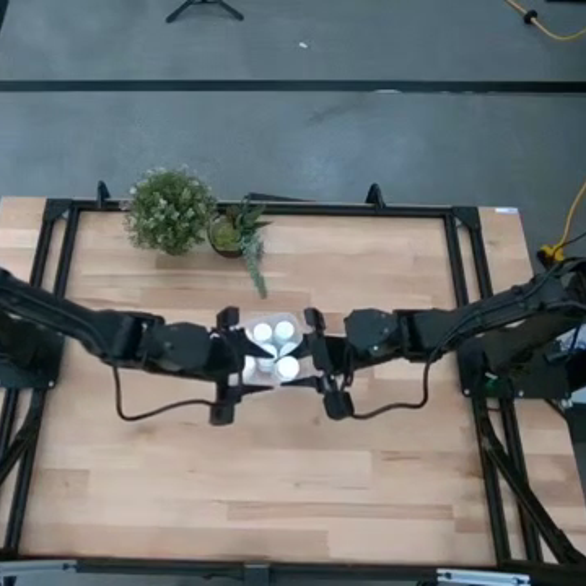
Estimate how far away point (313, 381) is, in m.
0.85
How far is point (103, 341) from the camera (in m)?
0.72
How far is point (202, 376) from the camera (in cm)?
78.2
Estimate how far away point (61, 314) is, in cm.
70.3
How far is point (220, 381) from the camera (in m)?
0.80
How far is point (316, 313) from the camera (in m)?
0.88
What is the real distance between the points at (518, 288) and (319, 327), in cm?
30.9
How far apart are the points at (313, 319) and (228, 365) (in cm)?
20.3
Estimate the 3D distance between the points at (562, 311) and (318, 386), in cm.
36.6
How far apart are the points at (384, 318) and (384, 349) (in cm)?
5.6
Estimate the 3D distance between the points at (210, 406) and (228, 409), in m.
0.04
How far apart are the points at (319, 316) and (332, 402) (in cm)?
14.5
